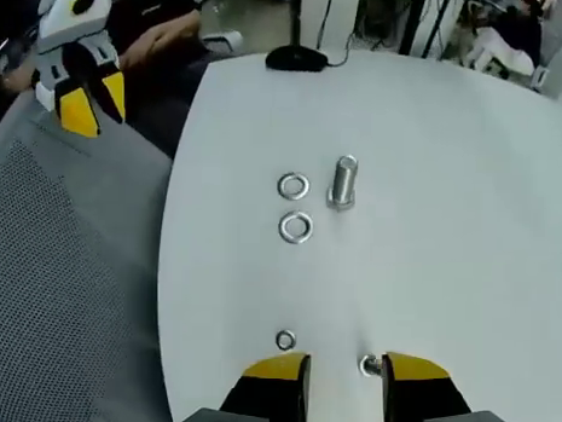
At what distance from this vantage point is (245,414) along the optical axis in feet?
0.200

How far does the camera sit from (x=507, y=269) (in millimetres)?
215

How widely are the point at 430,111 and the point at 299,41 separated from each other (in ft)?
7.407

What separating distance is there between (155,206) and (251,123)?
17.3cm

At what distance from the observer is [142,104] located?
0.754 m

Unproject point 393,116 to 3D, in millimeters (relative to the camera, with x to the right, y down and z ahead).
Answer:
(162, -148, 342)

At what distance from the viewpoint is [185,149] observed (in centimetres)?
34.6

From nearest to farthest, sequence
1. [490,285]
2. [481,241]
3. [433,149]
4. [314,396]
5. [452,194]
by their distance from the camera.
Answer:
[314,396] < [490,285] < [481,241] < [452,194] < [433,149]

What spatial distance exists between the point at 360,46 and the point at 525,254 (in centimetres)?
231.5

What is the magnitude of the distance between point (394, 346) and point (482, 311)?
0.378ft

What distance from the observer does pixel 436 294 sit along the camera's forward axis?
21.7 cm

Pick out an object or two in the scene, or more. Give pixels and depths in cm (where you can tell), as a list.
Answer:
- small thin stud [369,366]: 19.2 cm
- thick threaded stud [343,180]: 23.3 cm
- small washer [283,341]: 21.6 cm
- grey mesh chair [64,305]
- black mouse [296,59]: 40.2 cm

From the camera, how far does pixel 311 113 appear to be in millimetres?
354

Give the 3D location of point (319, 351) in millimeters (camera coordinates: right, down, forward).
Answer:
(31, 129, 208)

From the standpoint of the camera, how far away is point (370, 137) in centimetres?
32.3

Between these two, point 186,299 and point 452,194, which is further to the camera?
point 452,194

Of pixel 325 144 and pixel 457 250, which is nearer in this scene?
pixel 457 250

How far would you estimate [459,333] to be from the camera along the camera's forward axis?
0.193m
